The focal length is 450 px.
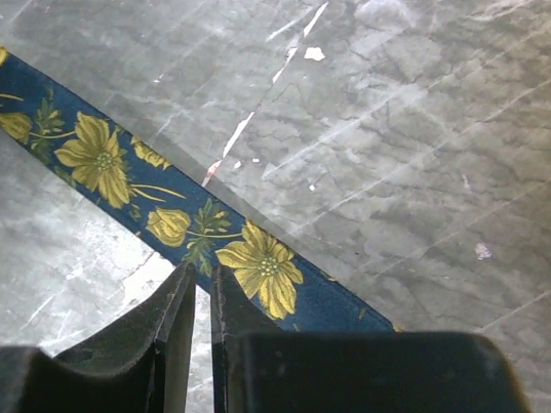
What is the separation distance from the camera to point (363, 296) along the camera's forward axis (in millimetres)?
204

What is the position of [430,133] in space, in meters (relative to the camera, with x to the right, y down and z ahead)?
(0.065, -0.031, 0.200)

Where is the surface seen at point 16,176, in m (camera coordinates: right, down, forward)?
(-0.141, -0.016, 0.227)

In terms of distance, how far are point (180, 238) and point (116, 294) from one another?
0.053 meters

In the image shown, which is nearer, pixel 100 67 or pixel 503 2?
pixel 503 2

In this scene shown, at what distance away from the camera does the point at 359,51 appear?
0.204 meters

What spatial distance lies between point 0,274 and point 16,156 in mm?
67

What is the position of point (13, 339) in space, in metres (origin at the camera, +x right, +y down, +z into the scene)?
(-0.146, 0.074, 0.229)

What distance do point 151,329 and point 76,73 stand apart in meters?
0.184

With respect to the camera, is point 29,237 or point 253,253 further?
point 29,237

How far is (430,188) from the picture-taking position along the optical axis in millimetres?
201

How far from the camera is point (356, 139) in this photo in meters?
0.204

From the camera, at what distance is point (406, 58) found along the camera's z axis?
20.1 centimetres

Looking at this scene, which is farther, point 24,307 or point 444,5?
point 24,307

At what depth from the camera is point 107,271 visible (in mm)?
221

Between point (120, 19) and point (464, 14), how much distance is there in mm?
158

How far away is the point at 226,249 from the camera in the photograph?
199mm

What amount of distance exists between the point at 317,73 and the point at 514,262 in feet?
0.381

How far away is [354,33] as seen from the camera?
20.4 centimetres

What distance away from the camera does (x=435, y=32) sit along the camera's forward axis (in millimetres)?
200

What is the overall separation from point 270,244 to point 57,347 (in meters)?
0.132
